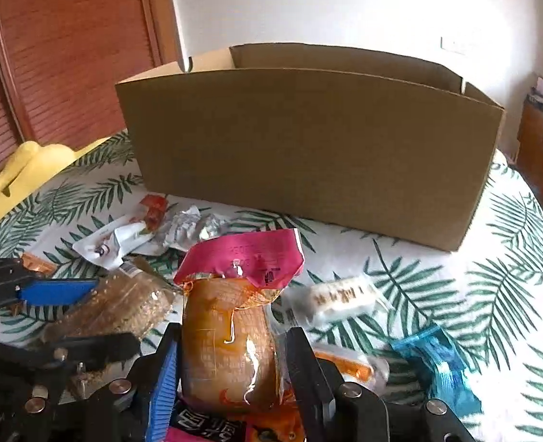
- closer to camera (the point at (396, 128) vs the point at (339, 256)): The point at (396, 128)
- the point at (191, 421) z distance from camera: 0.088 metres
- the point at (302, 85) or the point at (255, 57) in front: The point at (302, 85)
- depth to the point at (245, 152): 0.225 metres
- viewer distance to the point at (414, 101): 0.156 metres
